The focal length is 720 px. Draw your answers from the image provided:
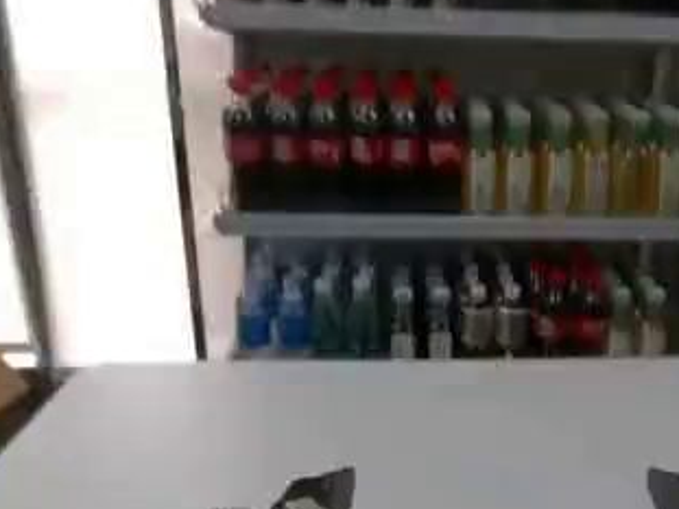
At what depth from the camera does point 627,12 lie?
128.2 centimetres

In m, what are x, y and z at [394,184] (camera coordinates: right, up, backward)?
(0.106, 0.129, -1.357)

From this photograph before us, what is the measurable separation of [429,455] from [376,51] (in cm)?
125.1

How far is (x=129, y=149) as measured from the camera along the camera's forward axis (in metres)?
2.015

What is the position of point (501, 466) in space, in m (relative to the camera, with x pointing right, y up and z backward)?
(0.106, -0.139, -0.456)

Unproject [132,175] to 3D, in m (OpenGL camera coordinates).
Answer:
(-0.532, 0.202, -2.034)

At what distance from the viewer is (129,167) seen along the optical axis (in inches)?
79.87

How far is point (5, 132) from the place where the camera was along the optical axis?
2.007 m

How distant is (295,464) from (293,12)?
97.1 cm

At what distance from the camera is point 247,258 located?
1674 millimetres

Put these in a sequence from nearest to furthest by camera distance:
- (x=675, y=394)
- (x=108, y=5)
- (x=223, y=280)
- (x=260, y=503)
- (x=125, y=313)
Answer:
(x=260, y=503) < (x=675, y=394) < (x=223, y=280) < (x=108, y=5) < (x=125, y=313)

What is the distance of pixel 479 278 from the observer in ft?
4.821

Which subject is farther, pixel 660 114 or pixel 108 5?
pixel 108 5

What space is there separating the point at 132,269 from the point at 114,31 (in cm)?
61.8

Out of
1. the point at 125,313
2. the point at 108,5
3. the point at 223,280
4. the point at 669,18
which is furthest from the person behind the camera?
the point at 125,313

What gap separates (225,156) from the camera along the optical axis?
137.6cm

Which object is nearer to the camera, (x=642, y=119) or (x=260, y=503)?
(x=260, y=503)

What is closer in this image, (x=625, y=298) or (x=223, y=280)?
(x=625, y=298)

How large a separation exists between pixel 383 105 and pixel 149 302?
3.537ft

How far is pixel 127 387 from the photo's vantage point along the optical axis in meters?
0.590

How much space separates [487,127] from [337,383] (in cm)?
84.2

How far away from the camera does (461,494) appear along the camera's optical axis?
0.430 metres

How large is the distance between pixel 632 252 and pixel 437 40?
2.067 ft
